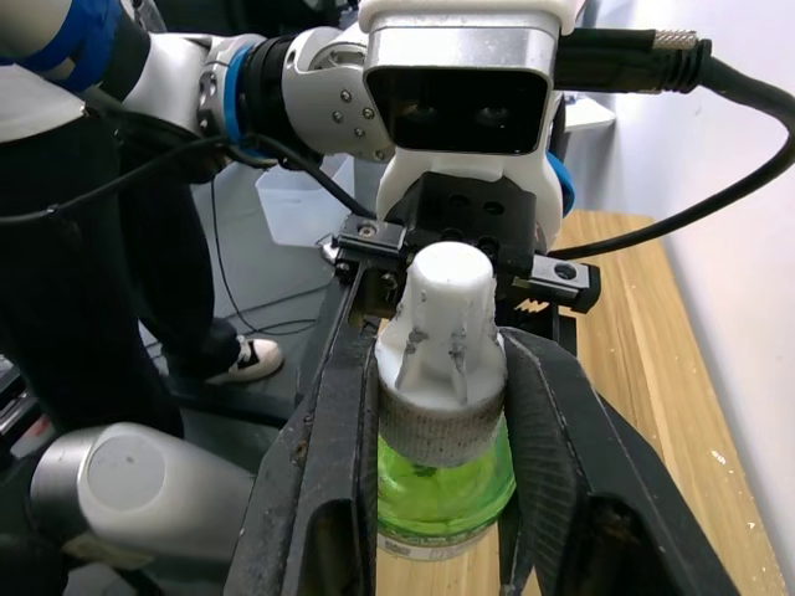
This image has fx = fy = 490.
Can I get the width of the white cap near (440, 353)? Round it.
2 cm

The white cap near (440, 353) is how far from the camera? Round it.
8 cm

